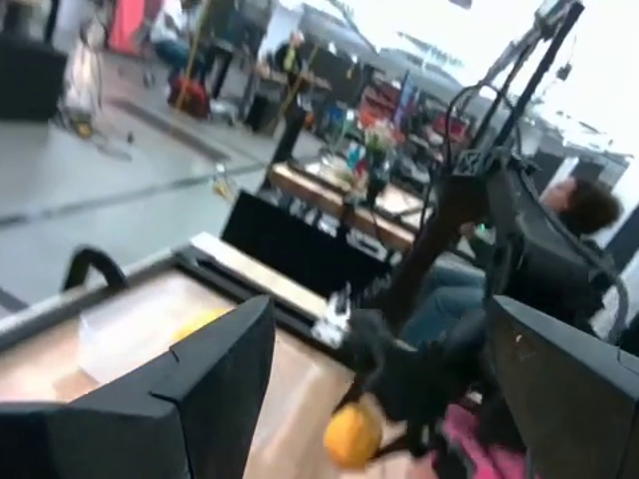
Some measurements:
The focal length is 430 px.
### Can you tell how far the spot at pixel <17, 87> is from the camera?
Roughly 307.9 centimeters from the viewpoint.

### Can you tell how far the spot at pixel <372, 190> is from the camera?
Roughly 202.0 centimeters from the viewpoint.

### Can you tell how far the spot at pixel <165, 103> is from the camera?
Roughly 533.9 centimeters from the viewpoint.

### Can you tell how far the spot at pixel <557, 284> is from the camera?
Roughly 34.5 centimeters from the viewpoint.

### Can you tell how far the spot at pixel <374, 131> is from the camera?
Roughly 239.0 centimeters from the viewpoint.

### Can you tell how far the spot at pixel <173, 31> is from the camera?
Roughly 469.0 centimeters from the viewpoint.

